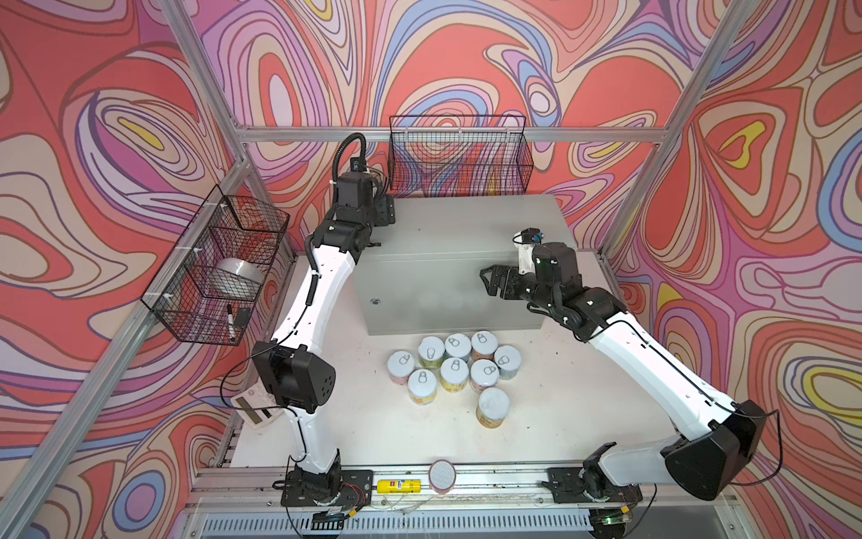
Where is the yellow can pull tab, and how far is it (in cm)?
(422, 385), 85.4 cm
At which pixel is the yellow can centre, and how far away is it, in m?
(454, 371), 0.874 m
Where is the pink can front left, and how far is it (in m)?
(399, 364), 0.891 m
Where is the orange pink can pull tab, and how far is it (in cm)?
(482, 342), 93.0 cm
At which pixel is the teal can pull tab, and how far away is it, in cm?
(457, 344), 92.5 cm
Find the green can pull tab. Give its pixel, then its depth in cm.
(431, 350), 91.2 cm
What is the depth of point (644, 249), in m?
1.058
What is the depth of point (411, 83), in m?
0.850
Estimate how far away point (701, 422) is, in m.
0.410
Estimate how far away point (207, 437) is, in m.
0.800
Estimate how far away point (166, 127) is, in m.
0.694
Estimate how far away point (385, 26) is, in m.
0.762
